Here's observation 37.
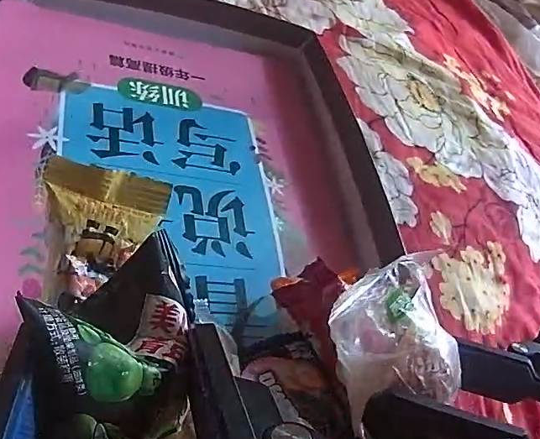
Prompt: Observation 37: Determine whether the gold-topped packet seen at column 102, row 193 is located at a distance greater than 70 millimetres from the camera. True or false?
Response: True

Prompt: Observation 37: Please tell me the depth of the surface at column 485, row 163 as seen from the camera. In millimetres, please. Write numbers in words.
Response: Four hundred thirteen millimetres

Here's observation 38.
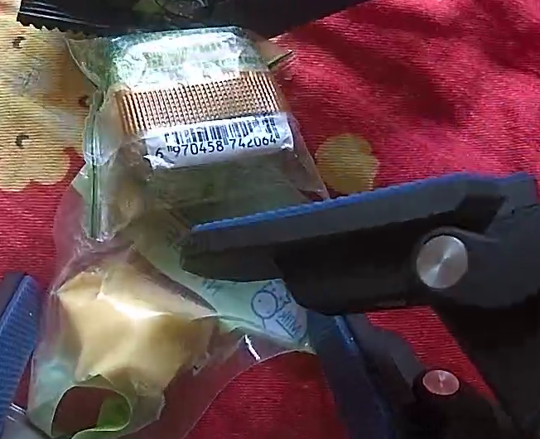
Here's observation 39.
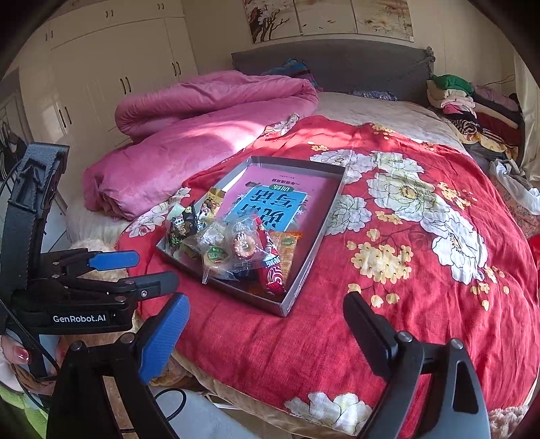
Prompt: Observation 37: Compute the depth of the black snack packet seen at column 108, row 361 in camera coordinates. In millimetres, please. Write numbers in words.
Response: One hundred two millimetres

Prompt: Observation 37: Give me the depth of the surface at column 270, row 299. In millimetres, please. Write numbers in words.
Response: Two hundred forty-six millimetres

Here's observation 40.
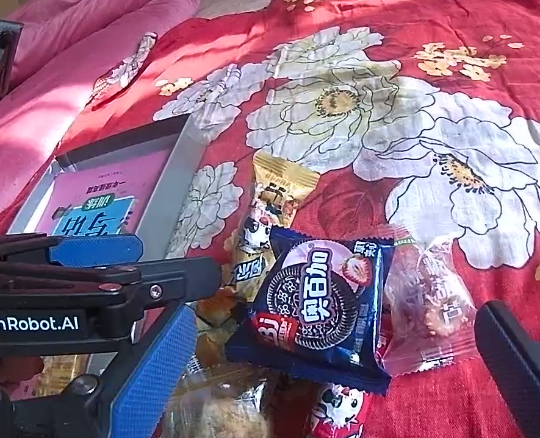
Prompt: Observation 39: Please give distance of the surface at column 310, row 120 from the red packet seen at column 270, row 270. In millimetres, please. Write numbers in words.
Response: Six hundred forty-nine millimetres

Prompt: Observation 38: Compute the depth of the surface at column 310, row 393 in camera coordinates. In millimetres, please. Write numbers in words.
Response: One hundred twenty-two millimetres

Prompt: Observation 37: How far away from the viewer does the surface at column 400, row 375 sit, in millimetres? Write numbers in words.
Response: One hundred fifty-seven millimetres

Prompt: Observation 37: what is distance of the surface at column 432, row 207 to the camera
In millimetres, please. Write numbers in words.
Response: Three hundred forty-eight millimetres

